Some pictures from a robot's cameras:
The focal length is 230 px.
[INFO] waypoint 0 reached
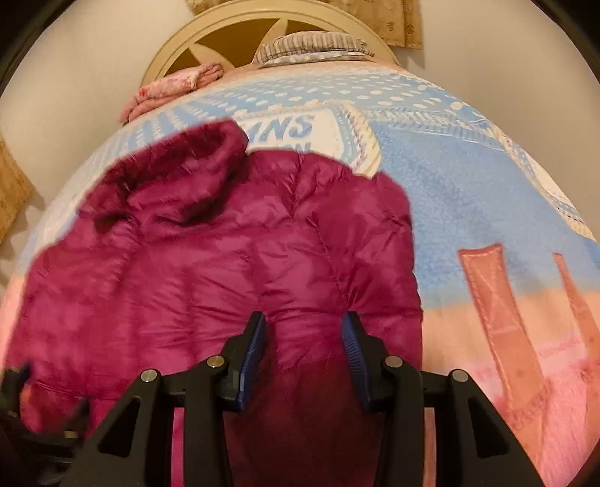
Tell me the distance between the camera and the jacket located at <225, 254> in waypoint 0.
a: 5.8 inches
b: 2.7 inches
a
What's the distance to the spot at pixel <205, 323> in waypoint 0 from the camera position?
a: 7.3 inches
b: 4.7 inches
b
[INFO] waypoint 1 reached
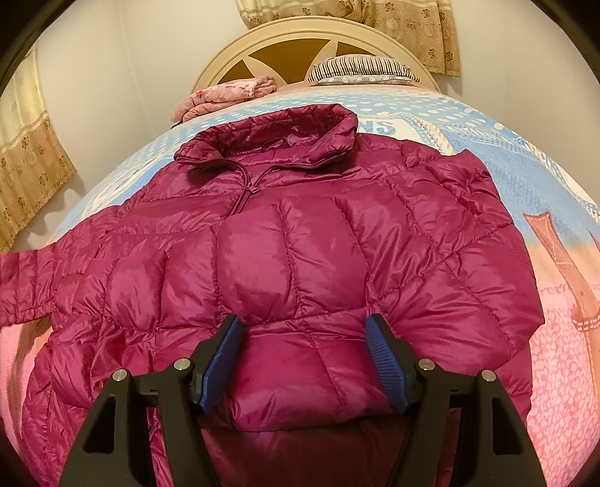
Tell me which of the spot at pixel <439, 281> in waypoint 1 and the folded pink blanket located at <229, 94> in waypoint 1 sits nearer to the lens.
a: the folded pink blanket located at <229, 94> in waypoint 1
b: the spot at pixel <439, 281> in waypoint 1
b
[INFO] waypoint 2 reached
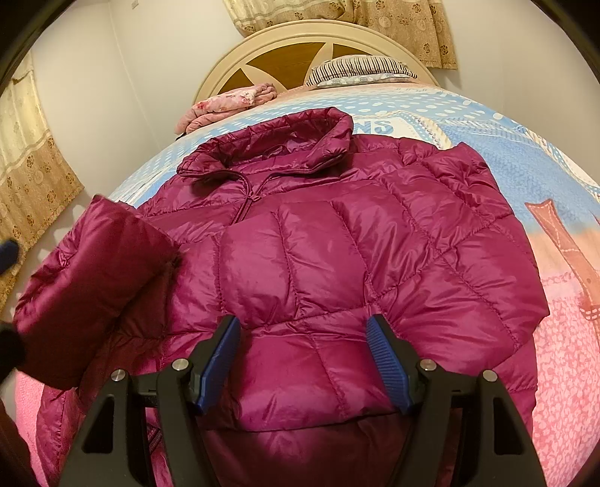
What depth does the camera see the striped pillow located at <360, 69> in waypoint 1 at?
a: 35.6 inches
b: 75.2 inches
a
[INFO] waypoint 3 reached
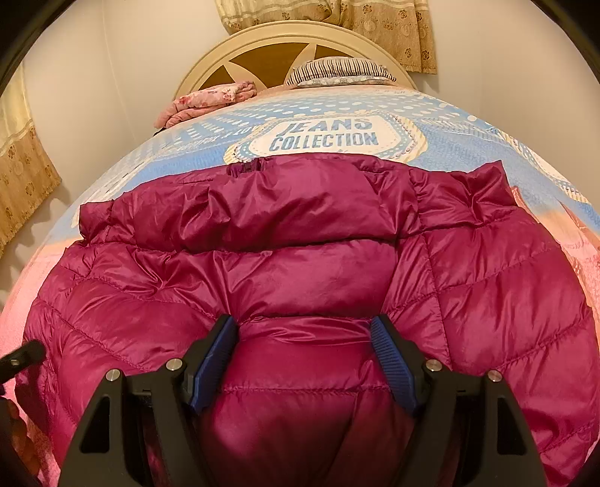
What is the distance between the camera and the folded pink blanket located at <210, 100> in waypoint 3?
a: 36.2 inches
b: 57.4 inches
a
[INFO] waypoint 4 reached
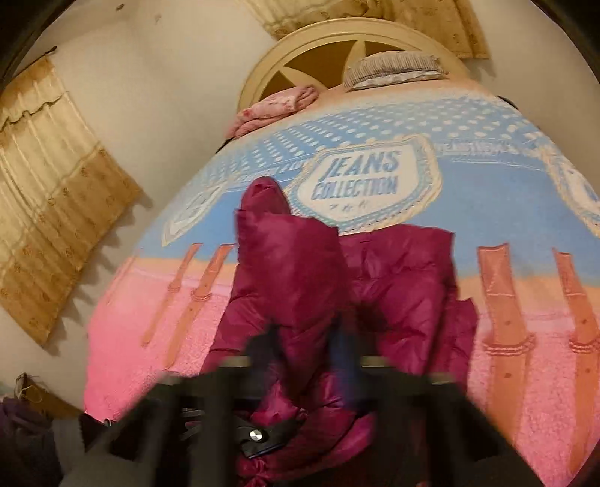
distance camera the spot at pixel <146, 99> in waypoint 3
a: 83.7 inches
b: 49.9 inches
b
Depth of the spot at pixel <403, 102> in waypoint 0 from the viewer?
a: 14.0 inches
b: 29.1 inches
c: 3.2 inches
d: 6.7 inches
a
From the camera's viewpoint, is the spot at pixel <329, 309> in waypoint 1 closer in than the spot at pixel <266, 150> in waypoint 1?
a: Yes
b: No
a
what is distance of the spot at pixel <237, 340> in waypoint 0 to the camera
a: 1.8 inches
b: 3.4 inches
b
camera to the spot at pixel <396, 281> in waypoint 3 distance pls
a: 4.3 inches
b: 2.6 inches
a
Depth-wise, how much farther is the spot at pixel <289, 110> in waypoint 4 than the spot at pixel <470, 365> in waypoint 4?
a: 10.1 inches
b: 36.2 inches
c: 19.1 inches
b
